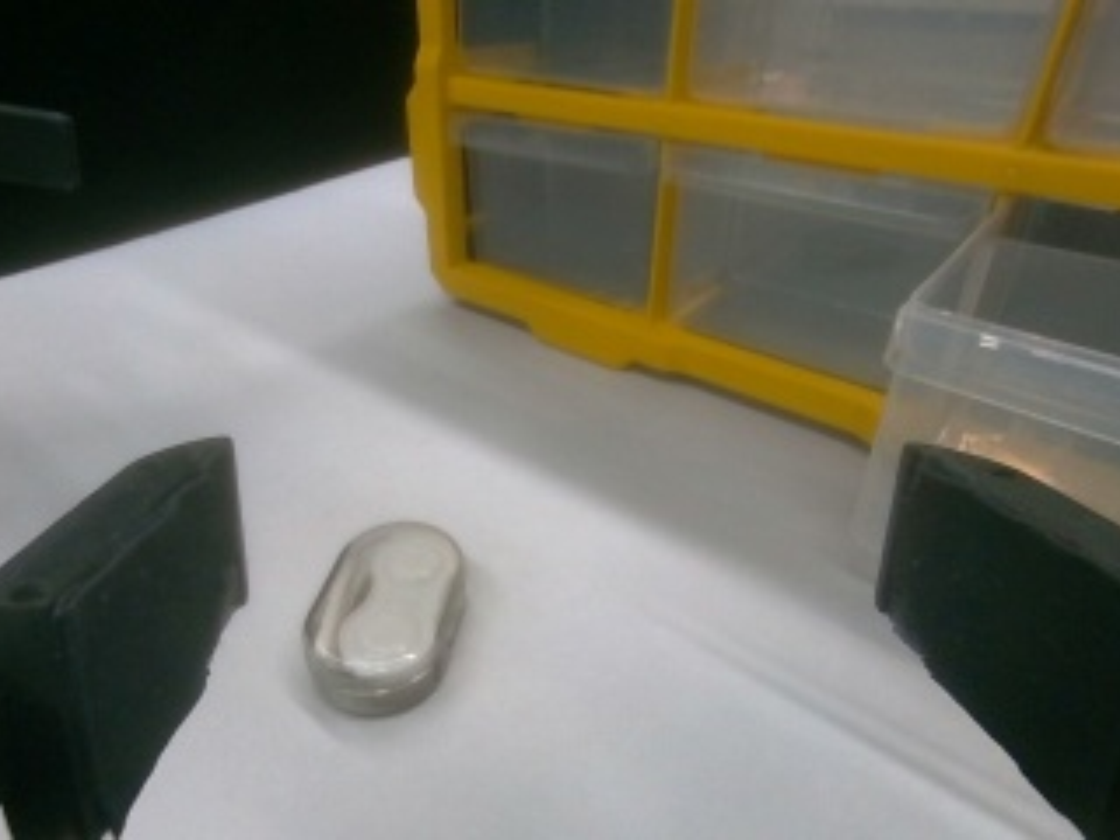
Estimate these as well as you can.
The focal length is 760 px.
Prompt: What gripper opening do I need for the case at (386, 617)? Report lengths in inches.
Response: Approximately 1.7 inches.

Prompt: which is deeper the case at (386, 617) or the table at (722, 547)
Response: The table.

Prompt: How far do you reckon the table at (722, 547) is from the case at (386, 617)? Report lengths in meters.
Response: Approximately 0.119 meters.

